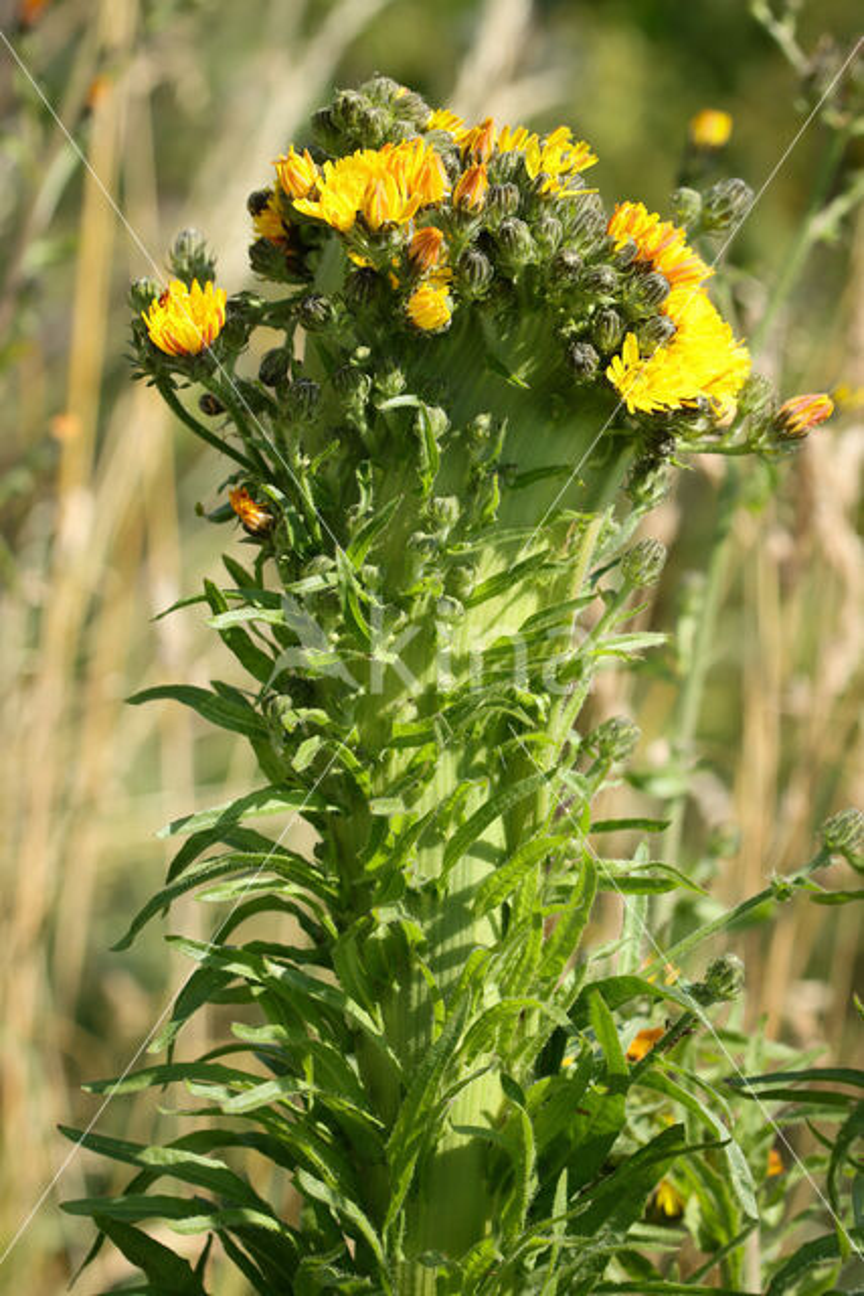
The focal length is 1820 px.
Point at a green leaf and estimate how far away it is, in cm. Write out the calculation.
Location: (249, 808)
Edges: (158, 833), (320, 796)
Span in pixels = sqrt((320 - 158)**2 + (833 - 796)**2) = 166 px
Real span ~ 4.5 cm
Depth = focal length * real span / span in pixels = 1820 * 4.5 / 166 = 49.3 cm
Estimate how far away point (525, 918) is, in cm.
50.0
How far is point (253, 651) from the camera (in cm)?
52.7
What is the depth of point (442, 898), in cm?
50.7
